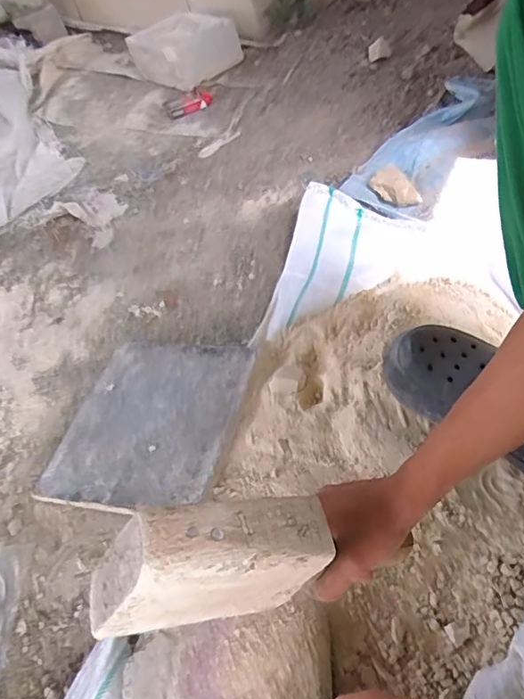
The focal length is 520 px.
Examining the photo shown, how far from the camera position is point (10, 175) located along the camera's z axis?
114.0 centimetres

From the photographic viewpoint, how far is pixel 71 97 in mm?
1364

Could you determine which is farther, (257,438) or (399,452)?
(257,438)

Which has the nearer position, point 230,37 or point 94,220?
point 94,220

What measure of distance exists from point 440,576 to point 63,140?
112.9 cm

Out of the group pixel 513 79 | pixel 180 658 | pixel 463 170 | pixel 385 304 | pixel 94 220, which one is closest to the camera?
pixel 513 79

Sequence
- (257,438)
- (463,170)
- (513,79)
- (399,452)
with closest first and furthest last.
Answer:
(513,79)
(399,452)
(257,438)
(463,170)

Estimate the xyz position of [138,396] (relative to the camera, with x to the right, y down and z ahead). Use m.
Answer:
(-0.160, 0.064, 0.765)

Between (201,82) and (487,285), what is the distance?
3.059 ft

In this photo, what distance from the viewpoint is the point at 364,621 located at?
0.521 meters

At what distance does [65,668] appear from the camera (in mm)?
598

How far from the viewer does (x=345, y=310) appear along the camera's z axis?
77.2 centimetres

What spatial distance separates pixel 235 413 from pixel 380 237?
373 mm

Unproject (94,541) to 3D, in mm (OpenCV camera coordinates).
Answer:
(-194, 234, 687)

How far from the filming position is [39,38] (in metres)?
1.534

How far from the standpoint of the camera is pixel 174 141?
1.163 m

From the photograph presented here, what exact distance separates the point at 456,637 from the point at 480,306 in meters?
0.430

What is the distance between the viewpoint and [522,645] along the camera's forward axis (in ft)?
1.552

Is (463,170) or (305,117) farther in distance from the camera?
(305,117)

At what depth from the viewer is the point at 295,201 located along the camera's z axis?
0.970 meters

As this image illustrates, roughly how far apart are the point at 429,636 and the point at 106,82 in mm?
1440

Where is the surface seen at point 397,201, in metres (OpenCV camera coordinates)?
(0.249, -0.265, 0.894)

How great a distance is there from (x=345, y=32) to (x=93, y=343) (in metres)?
1.081
